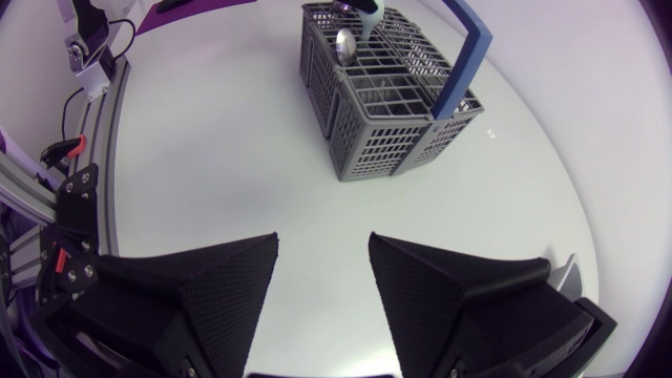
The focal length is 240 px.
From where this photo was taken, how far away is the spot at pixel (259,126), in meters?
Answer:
Looks like 0.303 meters.
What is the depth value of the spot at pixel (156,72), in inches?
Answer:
Depth: 13.1 inches.
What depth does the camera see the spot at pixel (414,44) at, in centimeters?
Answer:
23.8 centimeters, roughly.
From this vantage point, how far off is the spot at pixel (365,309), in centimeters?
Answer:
About 22.0 centimeters from the camera.
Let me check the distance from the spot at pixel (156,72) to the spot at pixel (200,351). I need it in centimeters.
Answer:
Estimated: 47.3 centimeters.
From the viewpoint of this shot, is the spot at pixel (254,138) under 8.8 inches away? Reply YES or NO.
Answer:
NO
